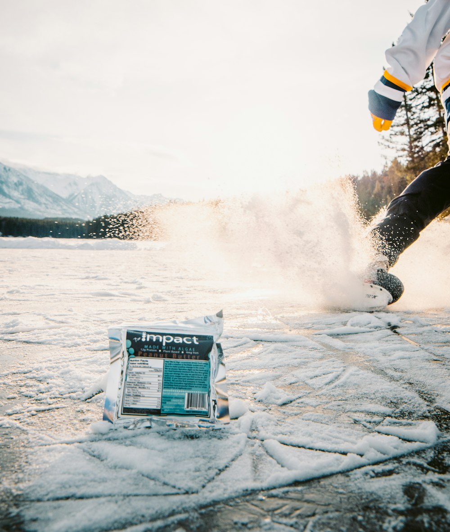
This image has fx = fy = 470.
**Question:** What's the depth to point 194,404?
**Answer:** Approx. 39.7 cm.

**Question:** Depth to the teal label panel @ 186,387, please.
**Answer:** Approx. 40.0 cm.

**Question:** So is the nutrition facts label @ 143,385 further from the camera than 19 cm, would you say? True or false?
**Answer:** True.

**Question:** How far is the impact protein bar package @ 168,374 from me, looking through this camera?
**Answer:** Approx. 40.3 cm.

**Question:** So how far away from us is point 124,377 in this picture?
**Answer:** Approx. 39.6 cm.

**Question:** What distance separates point 124,377 from the nutrition facts label @ 143,385?
**Answer:** Approx. 1.7 cm.

